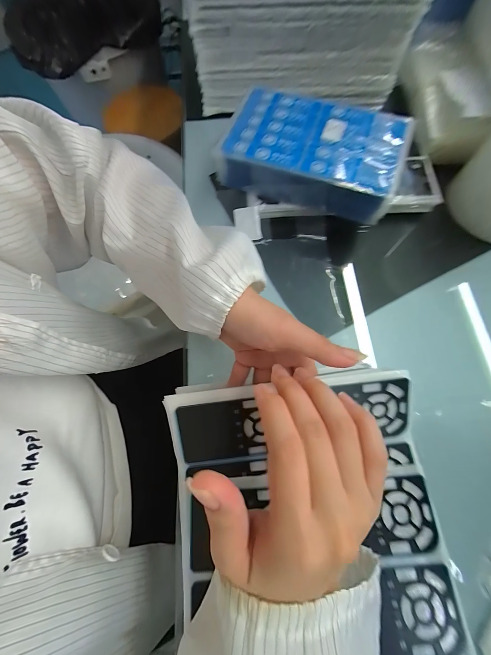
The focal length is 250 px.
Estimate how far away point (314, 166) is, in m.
0.267
